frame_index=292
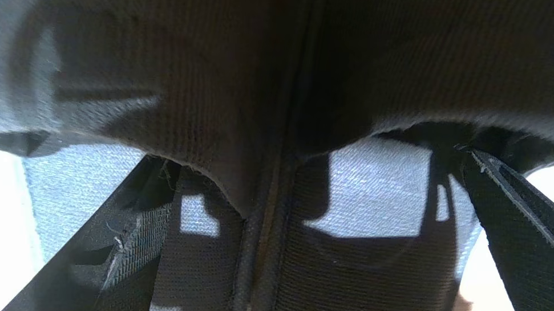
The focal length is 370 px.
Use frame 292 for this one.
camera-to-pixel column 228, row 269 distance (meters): 0.10
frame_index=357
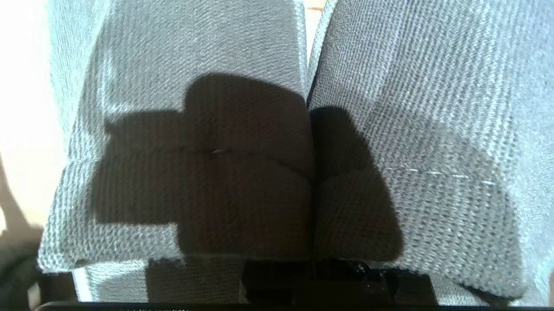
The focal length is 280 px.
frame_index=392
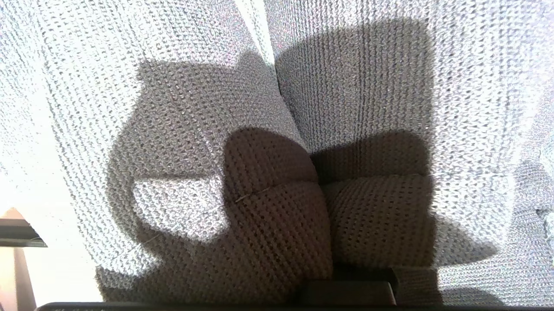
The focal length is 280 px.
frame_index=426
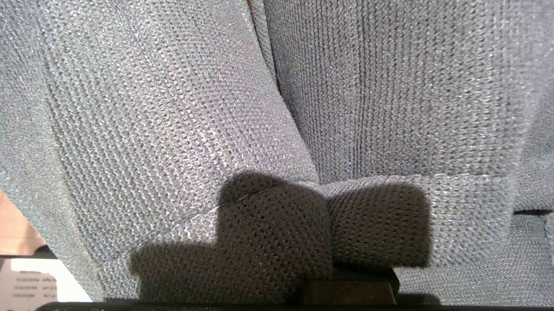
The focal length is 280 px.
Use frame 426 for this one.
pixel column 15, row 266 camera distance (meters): 0.38
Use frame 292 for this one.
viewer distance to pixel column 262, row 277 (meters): 0.10
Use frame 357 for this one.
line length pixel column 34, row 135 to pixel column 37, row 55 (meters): 0.11
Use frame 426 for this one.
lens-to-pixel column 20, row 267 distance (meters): 0.38
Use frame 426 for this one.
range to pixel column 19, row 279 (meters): 0.37
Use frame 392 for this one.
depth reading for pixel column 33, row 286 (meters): 0.29
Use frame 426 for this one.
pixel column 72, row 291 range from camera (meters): 0.37
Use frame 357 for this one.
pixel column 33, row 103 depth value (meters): 0.38
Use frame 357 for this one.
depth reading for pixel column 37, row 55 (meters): 0.37
